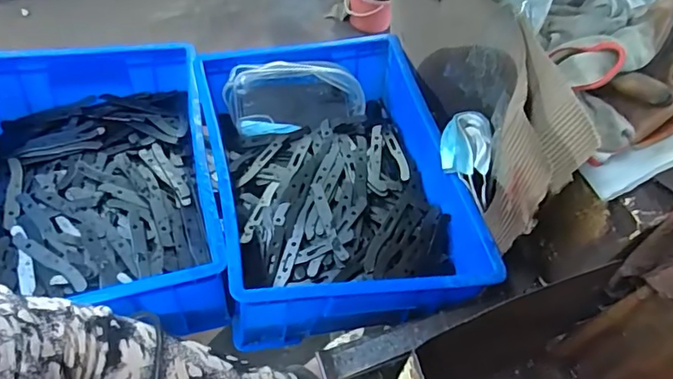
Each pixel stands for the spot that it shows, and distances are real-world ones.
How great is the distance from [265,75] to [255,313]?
374mm

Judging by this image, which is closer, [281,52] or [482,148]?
[482,148]

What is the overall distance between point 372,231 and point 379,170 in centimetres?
10.7

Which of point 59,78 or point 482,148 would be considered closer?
point 482,148

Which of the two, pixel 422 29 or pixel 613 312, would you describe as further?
pixel 422 29

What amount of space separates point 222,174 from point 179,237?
107 millimetres

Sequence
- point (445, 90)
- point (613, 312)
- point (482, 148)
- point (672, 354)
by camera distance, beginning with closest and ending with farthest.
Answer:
point (672, 354), point (613, 312), point (482, 148), point (445, 90)

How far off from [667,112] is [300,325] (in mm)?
443

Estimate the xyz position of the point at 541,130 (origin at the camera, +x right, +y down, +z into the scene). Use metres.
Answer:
(0.195, -0.056, 0.491)

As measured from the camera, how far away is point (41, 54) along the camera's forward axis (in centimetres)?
71.6

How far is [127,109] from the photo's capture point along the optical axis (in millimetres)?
789

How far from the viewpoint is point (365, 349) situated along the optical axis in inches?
23.04

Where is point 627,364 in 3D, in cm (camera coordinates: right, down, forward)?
(28.2, 16.9, 50.2)

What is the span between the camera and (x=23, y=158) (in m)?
0.703

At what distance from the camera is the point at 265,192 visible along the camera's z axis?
70.4cm

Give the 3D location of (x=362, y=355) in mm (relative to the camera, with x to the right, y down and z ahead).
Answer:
(29, 187, 581)

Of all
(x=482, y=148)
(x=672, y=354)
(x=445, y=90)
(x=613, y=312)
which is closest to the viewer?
(x=672, y=354)

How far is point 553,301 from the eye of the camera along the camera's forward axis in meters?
0.497

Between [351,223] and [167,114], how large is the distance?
1.115 feet

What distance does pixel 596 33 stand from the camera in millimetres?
532

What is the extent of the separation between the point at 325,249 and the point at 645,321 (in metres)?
0.345

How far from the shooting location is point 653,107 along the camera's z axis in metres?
0.505

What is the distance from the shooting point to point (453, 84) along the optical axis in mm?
685
